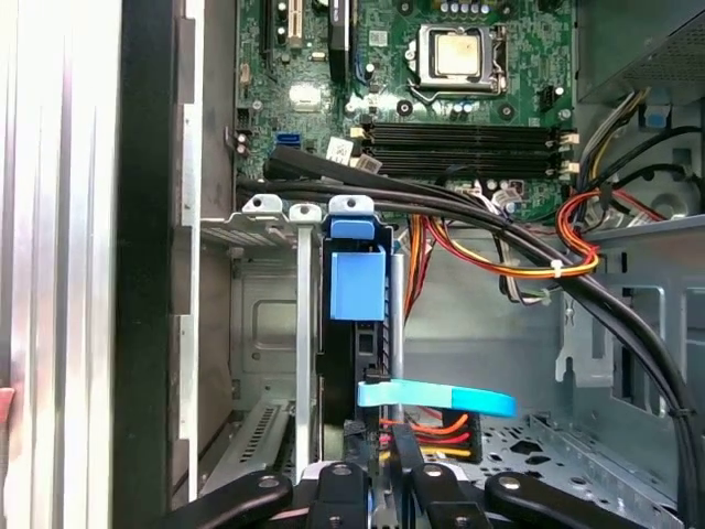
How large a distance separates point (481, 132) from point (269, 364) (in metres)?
0.228

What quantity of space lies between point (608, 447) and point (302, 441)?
0.221 meters

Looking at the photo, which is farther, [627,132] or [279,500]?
[627,132]

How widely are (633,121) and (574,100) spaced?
0.048 metres

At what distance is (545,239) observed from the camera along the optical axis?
316mm

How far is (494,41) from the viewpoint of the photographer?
1.037 feet

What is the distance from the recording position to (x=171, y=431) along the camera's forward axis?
5.95 inches

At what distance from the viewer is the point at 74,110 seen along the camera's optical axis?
32.2cm

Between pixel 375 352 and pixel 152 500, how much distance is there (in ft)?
0.307

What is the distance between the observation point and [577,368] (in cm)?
27.4

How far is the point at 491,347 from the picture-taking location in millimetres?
331

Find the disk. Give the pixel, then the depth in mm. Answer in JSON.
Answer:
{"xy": [358, 287], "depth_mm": 168}

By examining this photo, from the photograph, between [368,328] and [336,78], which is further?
[336,78]

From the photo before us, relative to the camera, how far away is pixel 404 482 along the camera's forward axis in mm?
110

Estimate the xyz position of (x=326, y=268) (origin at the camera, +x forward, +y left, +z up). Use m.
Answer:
(0.171, 0.010, 0.001)

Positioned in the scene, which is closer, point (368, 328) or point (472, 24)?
point (368, 328)

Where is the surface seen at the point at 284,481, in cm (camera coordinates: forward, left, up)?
(10.1, 1.6, -4.9)

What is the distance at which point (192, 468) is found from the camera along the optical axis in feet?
0.508
